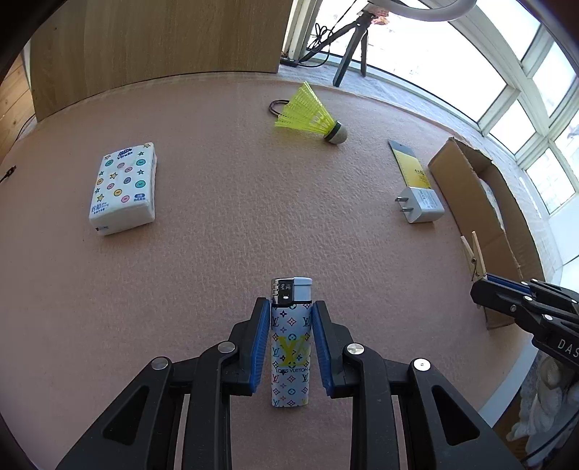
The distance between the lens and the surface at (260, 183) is 19 centimeters.
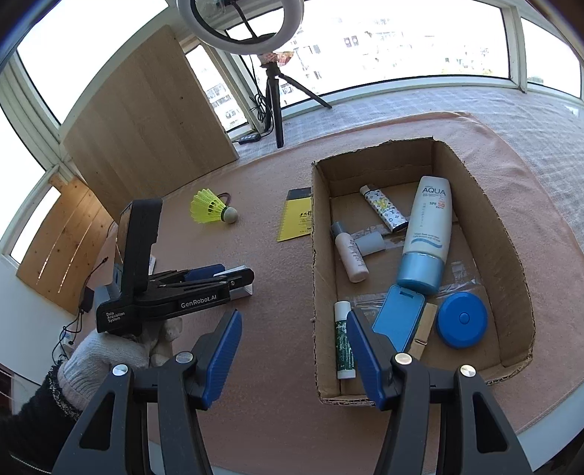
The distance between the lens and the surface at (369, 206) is 28 centimeters.
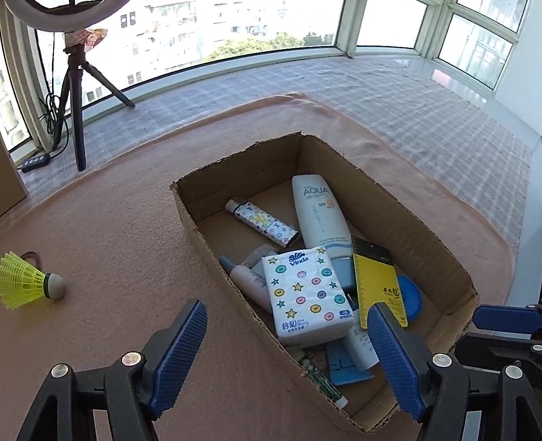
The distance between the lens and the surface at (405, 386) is 7 centimeters.
